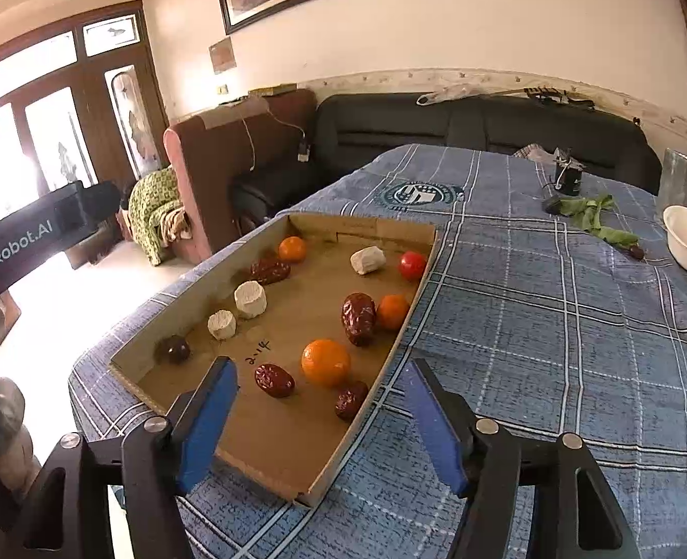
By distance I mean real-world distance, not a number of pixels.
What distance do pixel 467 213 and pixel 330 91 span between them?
68.31 inches

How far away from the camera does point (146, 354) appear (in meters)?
0.241

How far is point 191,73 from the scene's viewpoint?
7.377 ft

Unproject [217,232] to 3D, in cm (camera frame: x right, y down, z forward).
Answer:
(-67.6, -25.5, 158.3)

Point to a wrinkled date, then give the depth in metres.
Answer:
[358, 318], 0.248 metres

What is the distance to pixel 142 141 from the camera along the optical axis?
2610 mm

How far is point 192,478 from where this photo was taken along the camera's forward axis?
6.0 cm

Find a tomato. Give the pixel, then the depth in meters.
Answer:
(412, 264), 0.310 meters

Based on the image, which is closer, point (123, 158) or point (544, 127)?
point (544, 127)

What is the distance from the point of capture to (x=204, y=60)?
2.094 m

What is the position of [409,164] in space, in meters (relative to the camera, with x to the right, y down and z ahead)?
(0.145, -0.245, 0.637)

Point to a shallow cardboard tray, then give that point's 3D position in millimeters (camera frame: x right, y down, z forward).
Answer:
[319, 482], at (-11, 106, 139)

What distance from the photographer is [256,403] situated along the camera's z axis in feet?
0.697

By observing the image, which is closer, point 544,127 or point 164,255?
point 544,127

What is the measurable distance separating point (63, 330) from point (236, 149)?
1.754 meters

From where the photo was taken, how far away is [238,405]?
21.2cm

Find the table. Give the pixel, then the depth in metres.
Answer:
(554,336), 0.238 metres

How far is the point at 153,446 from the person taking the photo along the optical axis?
5.9 centimetres

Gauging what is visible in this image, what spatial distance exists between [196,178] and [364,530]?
1564 millimetres

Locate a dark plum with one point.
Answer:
(173,349)

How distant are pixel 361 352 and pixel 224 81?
2.766 meters

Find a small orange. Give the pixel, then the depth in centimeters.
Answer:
[292, 249], 36.2 centimeters

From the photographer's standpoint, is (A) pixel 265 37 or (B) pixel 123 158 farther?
(B) pixel 123 158
